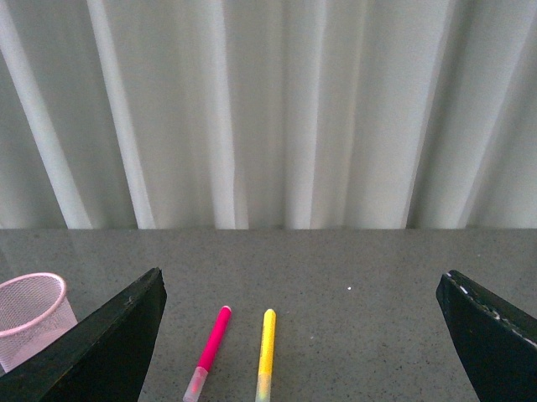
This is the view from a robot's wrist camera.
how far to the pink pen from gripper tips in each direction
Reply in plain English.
About 9 centimetres to the left, 28 centimetres down and 13 centimetres forward.

